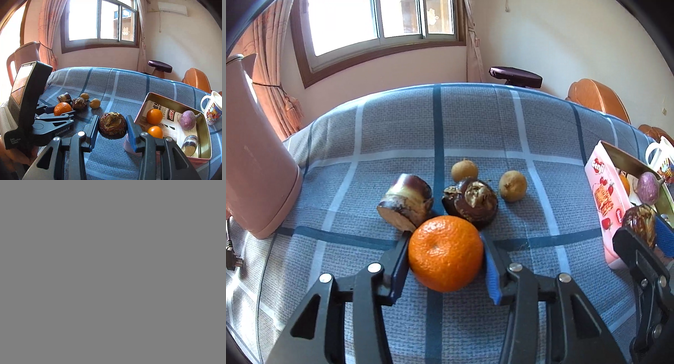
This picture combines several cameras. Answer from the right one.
Between the bright orange mandarin @ (x=446, y=253) and point (x=506, y=156), the greater distance from the camera belongs to point (x=506, y=156).
For the blue-grey checked woven cloth @ (x=478, y=126) versus point (x=514, y=64), closer to the camera is the blue-grey checked woven cloth @ (x=478, y=126).
The Euclidean distance from the blue-grey checked woven cloth @ (x=478, y=126) to point (x=506, y=156) measures 0.049 meters.
From where the picture was taken, point (x=536, y=258) is about 0.114 meters away.
Measured from the camera, point (x=435, y=128) is 0.190 meters away.
From the lens, point (x=351, y=176) is about 0.176 meters away.
From the lens, point (x=572, y=168) is about 0.177 meters away.
